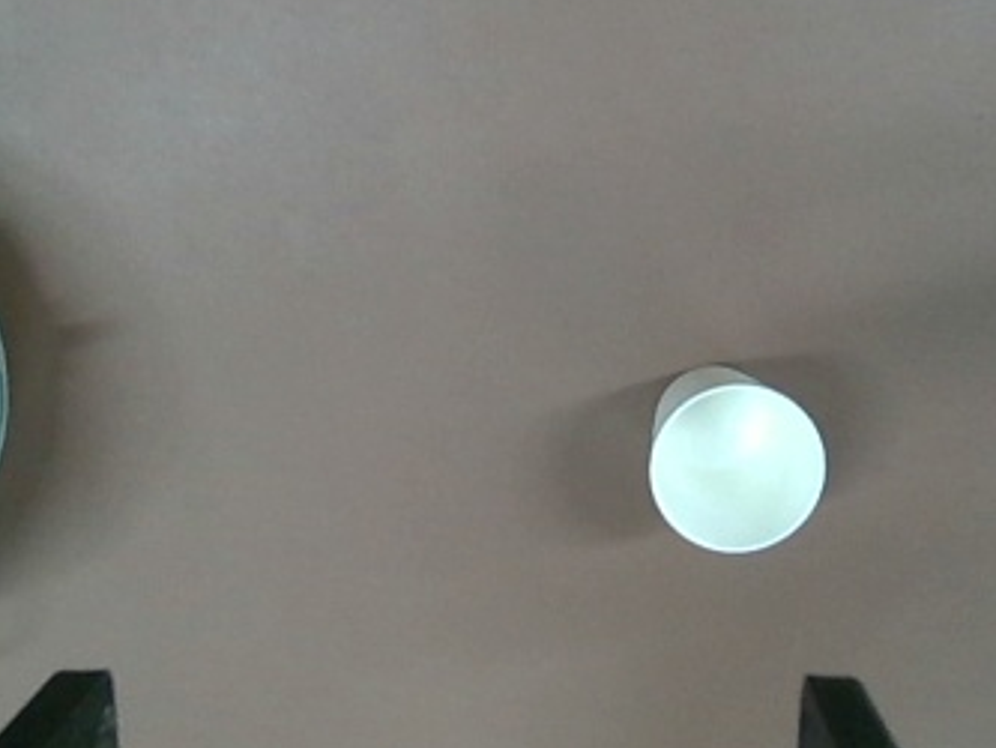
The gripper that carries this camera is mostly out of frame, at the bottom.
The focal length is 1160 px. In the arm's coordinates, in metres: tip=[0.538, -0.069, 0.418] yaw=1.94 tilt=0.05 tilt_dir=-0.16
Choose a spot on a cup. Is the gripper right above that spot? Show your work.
Cup: pixel (737, 465)
Spot straight below the gripper: (531, 314)
Gap right in the picture ≈ 0.089 m
Gap up in the picture ≈ -0.054 m
Picture right, in the arm's axes = (cos(yaw), sin(yaw)) = (cos(1.94), sin(1.94)) = (-0.361, 0.933)
Picture up, in the arm's axes = (-sin(yaw), cos(yaw)) = (-0.933, -0.361)
Move = gap right · picture right + gap up · picture up = 0.089 · (-0.361, 0.933) + (-0.054) · (-0.933, -0.361) = (0.018, 0.103) m
New position = tip + move = (0.538, -0.069) + (0.018, 0.103) = (0.556, 0.034) m
Distance to move = √(0.018² + 0.103²) = 0.105 m
Lined up (within 0.02 m)? 0.105 ≥ 0.02, so no
